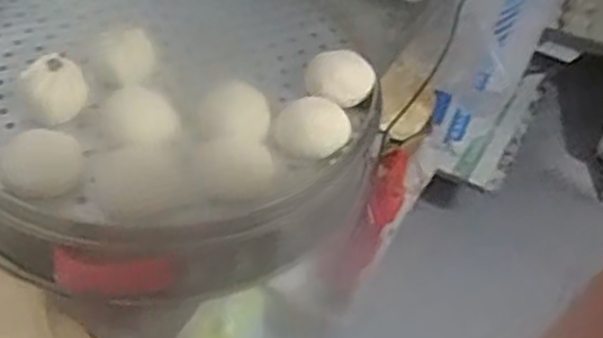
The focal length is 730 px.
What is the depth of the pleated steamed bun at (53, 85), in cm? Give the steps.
Endpoints: (41, 56), (68, 122)
Physical size ≈ 6.9 cm
Apparent size = √((68 - 41)² + (122 - 56)²) = 71 px
Depth = focal length · physical size / apparent size = 730 · 6.9 / 71 = 70.9 cm
